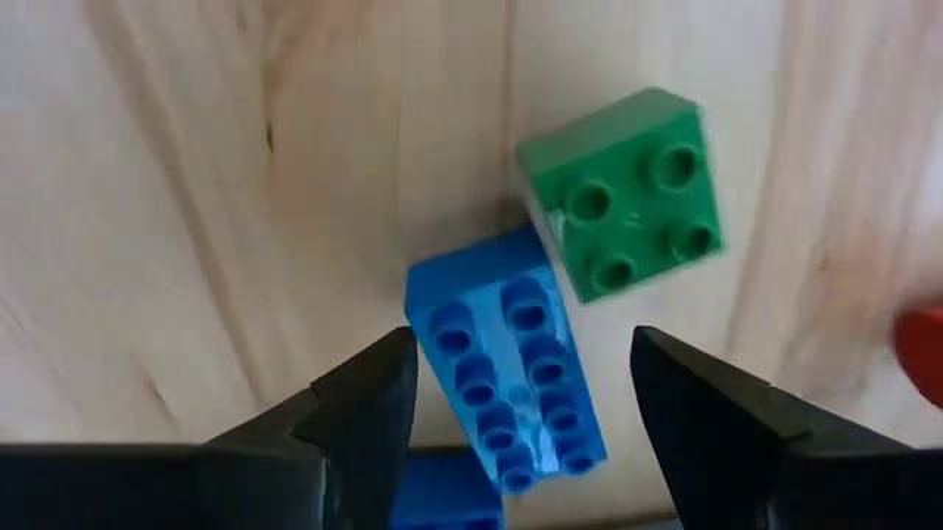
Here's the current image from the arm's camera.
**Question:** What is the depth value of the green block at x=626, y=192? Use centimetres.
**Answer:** 8.5

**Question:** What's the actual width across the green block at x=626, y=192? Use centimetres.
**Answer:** 3.0

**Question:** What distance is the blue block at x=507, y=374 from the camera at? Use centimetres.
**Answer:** 10.7

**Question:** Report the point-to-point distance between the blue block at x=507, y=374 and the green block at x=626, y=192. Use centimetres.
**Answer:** 4.7

